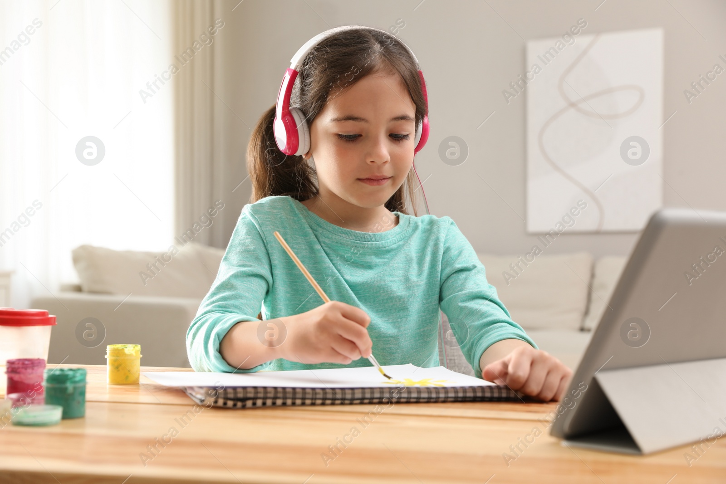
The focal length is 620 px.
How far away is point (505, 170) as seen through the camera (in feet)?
11.3

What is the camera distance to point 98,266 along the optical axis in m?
2.43

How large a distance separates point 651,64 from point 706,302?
3096mm

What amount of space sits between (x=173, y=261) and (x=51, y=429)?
2.47m

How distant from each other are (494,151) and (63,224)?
2189 millimetres

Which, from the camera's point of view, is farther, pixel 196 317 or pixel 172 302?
pixel 172 302

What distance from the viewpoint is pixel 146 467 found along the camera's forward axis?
40 cm

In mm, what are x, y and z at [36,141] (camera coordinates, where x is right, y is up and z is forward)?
(-1267, 389, 2424)

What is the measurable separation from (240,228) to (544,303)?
87.9 inches

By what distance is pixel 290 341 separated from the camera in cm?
71

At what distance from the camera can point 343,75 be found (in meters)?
1.02

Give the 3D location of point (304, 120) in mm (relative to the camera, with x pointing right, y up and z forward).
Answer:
(-101, 208, 1073)

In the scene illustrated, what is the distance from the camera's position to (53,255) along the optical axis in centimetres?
256

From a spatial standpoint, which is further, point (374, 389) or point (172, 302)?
point (172, 302)

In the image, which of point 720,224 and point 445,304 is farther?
point 445,304

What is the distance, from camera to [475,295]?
100 centimetres

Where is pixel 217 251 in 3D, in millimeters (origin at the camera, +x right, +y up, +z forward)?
(-746, -49, 3203)

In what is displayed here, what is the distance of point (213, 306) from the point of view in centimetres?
86

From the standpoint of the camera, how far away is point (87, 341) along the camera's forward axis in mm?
2354

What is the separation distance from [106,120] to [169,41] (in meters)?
0.78

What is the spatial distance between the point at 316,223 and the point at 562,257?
89.4 inches

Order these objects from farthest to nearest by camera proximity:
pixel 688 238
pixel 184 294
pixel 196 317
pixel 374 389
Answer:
1. pixel 184 294
2. pixel 196 317
3. pixel 374 389
4. pixel 688 238

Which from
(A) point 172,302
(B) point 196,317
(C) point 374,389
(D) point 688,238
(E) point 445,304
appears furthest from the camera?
(A) point 172,302
